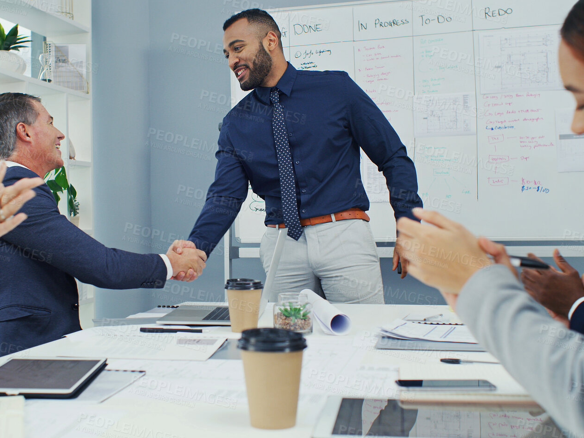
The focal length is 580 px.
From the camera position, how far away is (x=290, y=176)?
219 cm

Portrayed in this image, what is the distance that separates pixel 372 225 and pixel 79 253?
6.18 ft

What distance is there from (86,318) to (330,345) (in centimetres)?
253

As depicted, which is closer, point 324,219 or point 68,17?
point 324,219

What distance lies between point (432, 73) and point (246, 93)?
1.01 meters

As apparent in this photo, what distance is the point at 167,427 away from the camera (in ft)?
2.32

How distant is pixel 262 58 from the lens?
2.32 meters

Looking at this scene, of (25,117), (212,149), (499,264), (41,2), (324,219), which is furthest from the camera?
(212,149)

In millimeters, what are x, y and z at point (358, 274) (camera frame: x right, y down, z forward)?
(240, 202, 2161)

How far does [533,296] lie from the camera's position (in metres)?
1.00

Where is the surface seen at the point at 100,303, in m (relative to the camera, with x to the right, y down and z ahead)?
(-1.16, 0.51, 3.41)

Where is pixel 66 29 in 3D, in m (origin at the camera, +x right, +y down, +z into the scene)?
(-1.30, -1.10, 3.24)

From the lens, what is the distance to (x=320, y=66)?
3.17 metres

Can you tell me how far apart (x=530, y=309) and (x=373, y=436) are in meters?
0.21

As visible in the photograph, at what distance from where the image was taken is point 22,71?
111 inches

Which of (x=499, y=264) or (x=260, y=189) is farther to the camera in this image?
(x=260, y=189)

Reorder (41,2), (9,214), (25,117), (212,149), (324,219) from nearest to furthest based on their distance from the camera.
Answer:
(9,214), (25,117), (324,219), (41,2), (212,149)

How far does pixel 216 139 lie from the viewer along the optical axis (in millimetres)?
3551

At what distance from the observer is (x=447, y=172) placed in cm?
309

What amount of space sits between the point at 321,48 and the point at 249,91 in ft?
1.63

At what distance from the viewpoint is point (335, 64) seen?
10.4ft

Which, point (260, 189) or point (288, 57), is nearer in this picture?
point (260, 189)

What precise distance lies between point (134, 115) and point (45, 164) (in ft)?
5.54
